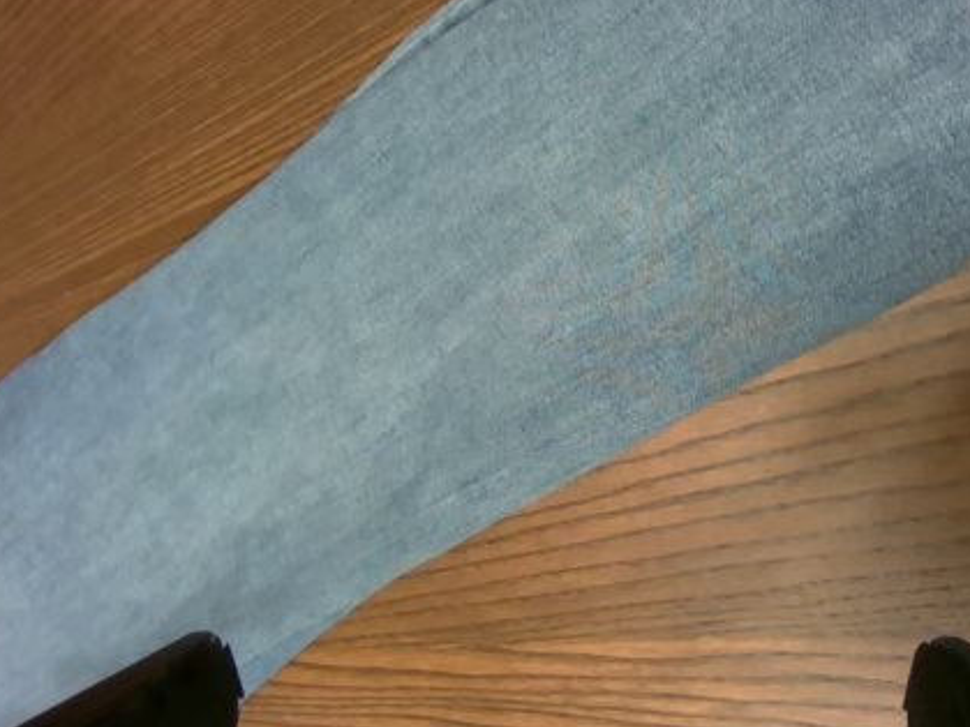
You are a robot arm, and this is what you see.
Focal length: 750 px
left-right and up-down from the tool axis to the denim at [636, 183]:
2.1 cm to the right, 3.3 cm up
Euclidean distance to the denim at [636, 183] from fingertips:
19.0 cm
